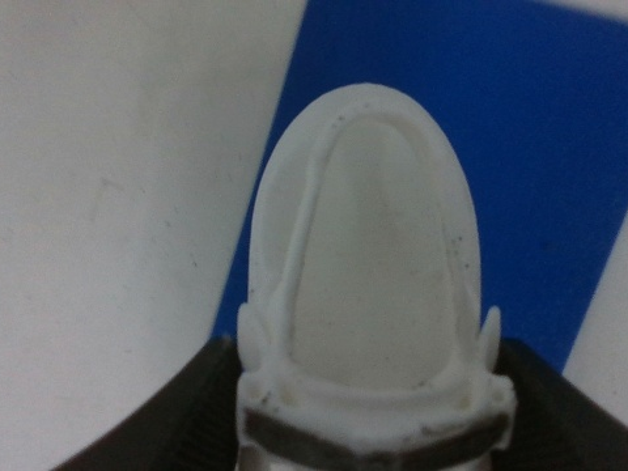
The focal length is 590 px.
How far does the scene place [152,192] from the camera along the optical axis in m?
0.185

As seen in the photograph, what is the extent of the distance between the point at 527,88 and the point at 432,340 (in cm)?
7.9

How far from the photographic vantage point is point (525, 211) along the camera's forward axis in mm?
157

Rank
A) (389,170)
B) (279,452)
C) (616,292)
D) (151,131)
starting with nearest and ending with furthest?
(279,452), (389,170), (616,292), (151,131)

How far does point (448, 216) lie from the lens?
16.2 cm

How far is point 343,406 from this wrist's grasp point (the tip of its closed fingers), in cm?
2.2

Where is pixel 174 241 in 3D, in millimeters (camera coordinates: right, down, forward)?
(-43, 2, 183)

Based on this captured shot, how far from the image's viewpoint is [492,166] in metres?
0.159

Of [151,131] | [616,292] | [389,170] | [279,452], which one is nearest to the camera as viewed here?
[279,452]

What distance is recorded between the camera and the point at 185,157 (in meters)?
0.182

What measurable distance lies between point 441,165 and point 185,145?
7.7 centimetres

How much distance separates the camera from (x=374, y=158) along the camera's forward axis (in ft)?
0.436

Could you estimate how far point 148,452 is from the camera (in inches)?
3.04

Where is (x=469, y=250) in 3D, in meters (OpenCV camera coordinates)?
(0.042, 0.004, 0.161)

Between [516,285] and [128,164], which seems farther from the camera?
[128,164]

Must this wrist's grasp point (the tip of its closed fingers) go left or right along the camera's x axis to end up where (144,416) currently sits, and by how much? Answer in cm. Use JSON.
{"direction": "left", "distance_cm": 3.3}

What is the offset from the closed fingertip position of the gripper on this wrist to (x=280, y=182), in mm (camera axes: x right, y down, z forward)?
(-17, -46, 35)

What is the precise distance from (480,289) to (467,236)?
15mm

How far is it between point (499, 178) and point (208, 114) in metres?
0.087

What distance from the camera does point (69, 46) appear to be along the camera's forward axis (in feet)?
0.624

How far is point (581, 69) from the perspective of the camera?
153 millimetres

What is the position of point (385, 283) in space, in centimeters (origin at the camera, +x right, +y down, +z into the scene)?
(1.5, 1.0, 12.2)

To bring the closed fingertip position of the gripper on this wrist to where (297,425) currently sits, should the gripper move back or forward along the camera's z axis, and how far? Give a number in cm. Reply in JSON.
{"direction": "back", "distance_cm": 2.3}

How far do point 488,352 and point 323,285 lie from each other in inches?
2.31

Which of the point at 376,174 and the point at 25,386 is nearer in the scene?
the point at 376,174

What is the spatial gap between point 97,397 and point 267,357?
104 millimetres

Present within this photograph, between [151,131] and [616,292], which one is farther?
[151,131]
